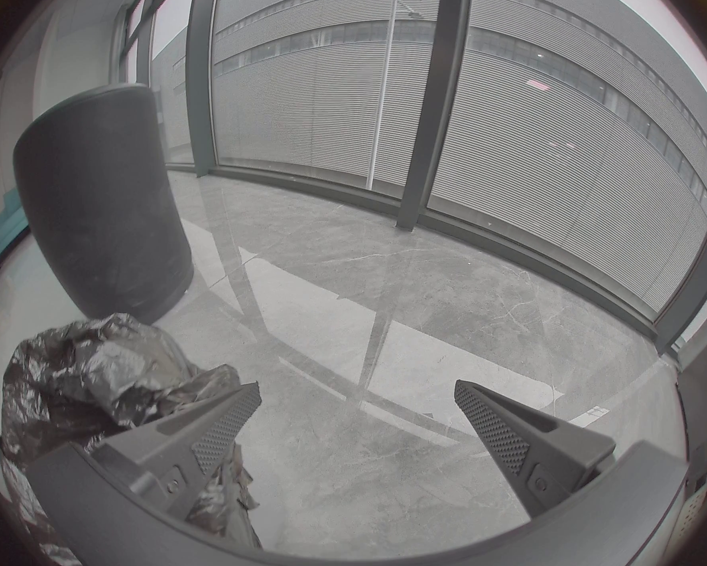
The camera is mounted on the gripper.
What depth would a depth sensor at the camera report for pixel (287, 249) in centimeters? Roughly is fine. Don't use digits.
fifty-eight centimetres
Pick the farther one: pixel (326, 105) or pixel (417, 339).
pixel (326, 105)
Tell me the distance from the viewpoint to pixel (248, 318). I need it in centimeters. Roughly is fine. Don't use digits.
thirty-nine centimetres
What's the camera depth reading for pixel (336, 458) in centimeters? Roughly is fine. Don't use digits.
twenty-three centimetres
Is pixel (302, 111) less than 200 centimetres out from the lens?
yes
